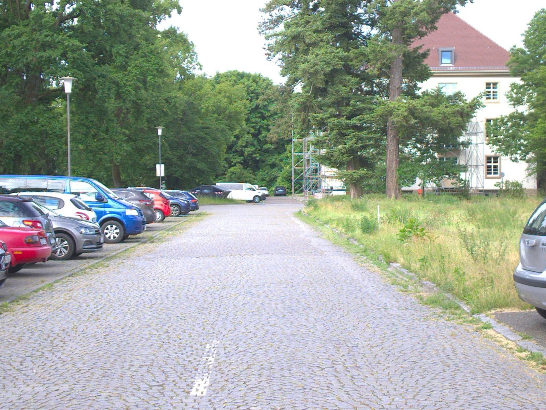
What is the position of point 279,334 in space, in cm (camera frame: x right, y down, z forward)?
(7, 133, 1210)

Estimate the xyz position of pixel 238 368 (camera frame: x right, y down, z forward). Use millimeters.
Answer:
(-292, 1372, 9888)

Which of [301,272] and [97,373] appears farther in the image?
[301,272]

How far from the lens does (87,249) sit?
1022 inches

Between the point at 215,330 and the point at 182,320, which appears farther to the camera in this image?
the point at 182,320

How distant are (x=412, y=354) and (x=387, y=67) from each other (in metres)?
67.8

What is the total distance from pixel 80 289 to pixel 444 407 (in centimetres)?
1071

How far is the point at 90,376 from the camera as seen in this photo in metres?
9.58

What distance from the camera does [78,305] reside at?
1544 cm

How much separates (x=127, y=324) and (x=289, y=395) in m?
4.81

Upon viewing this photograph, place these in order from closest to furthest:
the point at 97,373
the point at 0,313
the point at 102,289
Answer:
the point at 97,373 < the point at 0,313 < the point at 102,289

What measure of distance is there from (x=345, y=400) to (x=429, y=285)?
1008 centimetres

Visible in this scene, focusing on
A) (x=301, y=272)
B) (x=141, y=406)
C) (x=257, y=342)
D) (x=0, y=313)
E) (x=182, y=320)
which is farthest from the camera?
(x=301, y=272)

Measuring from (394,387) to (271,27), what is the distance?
71.3m

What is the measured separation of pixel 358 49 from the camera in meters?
78.7

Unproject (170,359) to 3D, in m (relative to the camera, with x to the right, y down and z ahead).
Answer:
(-0.92, 1.37, 10.45)

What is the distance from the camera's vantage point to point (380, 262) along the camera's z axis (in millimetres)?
23979

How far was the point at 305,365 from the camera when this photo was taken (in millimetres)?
9972

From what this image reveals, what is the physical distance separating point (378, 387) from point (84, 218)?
58.4ft

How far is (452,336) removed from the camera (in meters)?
12.1

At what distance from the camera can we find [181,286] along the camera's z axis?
17.8 metres

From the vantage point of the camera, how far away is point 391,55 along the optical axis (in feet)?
234

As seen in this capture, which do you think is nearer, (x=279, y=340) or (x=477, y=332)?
(x=279, y=340)
